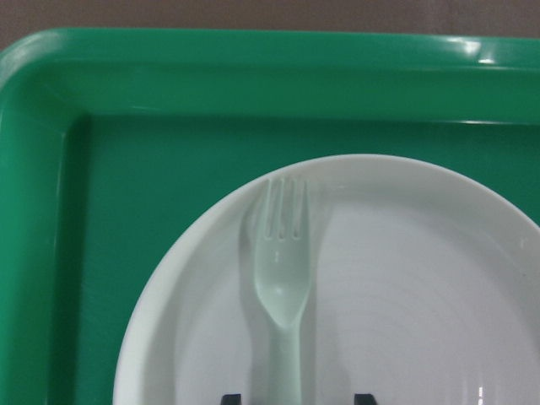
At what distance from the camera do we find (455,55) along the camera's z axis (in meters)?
0.15

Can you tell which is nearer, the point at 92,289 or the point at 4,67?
the point at 4,67

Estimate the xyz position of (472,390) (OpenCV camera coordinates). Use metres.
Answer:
(0.082, 0.075, 0.157)

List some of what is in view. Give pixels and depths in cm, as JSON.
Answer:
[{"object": "white plate", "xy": [422, 296], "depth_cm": 16.2}, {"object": "fork", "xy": [283, 296], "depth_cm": 15.8}, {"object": "green tray", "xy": [169, 83], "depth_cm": 15.7}]

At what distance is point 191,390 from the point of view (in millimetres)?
156

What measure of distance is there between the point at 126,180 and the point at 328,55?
10.0cm

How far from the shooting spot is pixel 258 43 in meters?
0.15

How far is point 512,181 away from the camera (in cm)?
17.3

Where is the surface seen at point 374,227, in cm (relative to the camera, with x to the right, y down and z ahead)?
(4.4, 1.0, 16.5)

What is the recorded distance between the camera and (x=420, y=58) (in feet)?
0.48

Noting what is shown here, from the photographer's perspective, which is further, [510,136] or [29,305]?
[510,136]

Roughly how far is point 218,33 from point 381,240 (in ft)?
0.34

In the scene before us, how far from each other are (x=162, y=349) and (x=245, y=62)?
4.52 inches

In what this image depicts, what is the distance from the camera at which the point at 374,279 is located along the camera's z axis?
16.3 cm

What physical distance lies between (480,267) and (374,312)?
48mm

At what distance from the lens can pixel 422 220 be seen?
164 millimetres

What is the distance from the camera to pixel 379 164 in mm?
155
